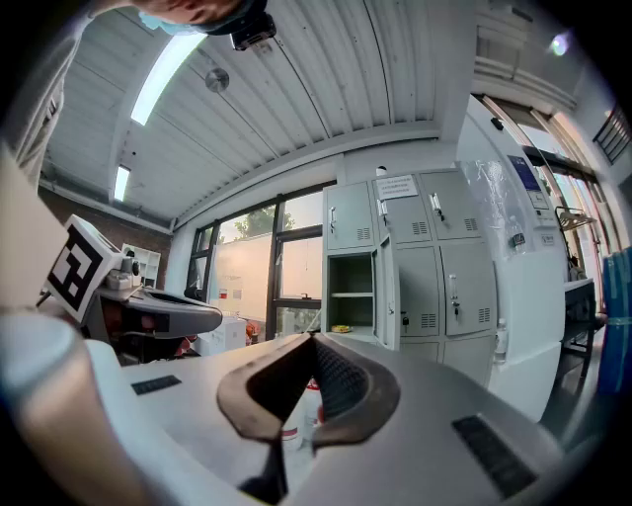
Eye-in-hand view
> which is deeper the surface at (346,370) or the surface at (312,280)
The surface at (312,280)
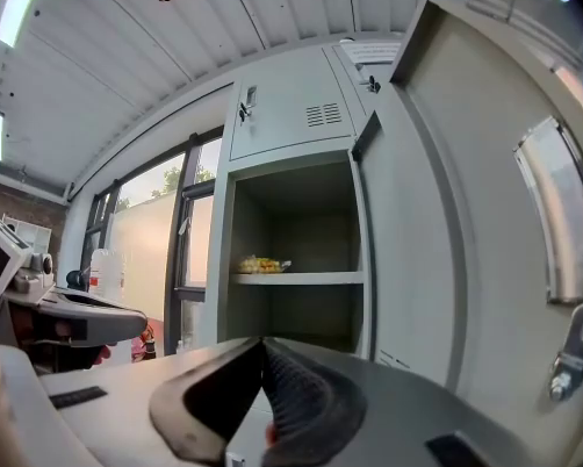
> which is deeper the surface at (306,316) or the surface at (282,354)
The surface at (306,316)
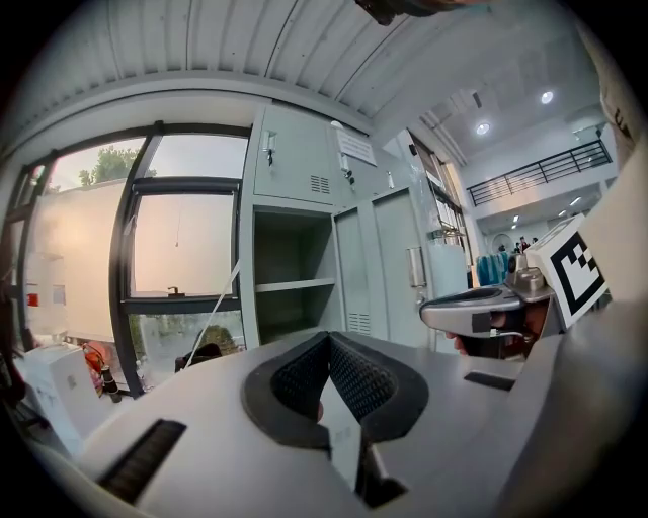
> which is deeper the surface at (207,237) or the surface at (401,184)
The surface at (207,237)
